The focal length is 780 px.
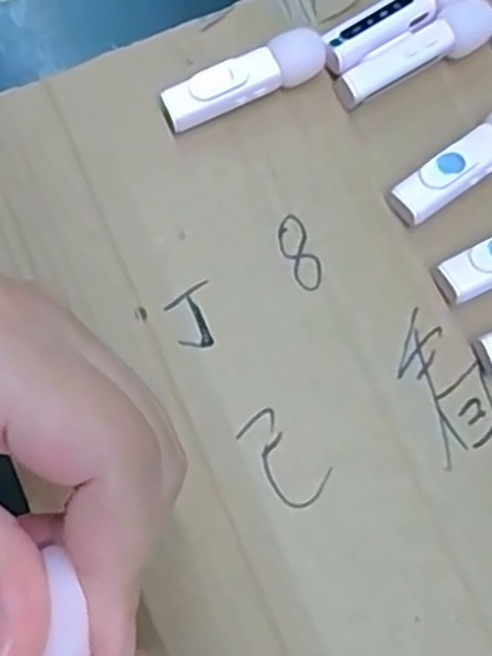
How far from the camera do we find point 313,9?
1.072 feet

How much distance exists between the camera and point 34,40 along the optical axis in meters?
0.383

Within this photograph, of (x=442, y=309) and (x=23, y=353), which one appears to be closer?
(x=23, y=353)

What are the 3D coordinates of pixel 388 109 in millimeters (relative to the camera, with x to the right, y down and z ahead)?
(55, -86, 316)

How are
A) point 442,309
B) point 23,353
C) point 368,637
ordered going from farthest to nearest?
point 442,309
point 368,637
point 23,353

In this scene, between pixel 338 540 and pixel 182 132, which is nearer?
pixel 338 540

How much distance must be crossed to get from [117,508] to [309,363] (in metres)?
0.162

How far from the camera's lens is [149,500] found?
0.150 meters

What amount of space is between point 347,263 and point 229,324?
0.168ft

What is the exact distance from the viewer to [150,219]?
0.299 metres

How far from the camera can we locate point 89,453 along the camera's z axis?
0.138 metres

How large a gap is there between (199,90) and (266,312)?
8.8 centimetres

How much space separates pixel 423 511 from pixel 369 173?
5.08 inches

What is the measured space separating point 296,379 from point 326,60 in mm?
124

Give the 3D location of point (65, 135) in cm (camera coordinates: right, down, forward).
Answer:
(-7.2, -7.5, 30.1)

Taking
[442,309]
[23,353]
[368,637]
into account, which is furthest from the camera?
[442,309]

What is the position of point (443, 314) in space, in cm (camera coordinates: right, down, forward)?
(7.3, -0.5, 29.9)

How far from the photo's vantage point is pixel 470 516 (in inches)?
11.18

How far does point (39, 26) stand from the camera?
38.4 cm

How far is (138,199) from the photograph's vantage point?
30.0cm

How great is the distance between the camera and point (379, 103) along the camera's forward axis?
0.316 m

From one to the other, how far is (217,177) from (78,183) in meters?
0.054
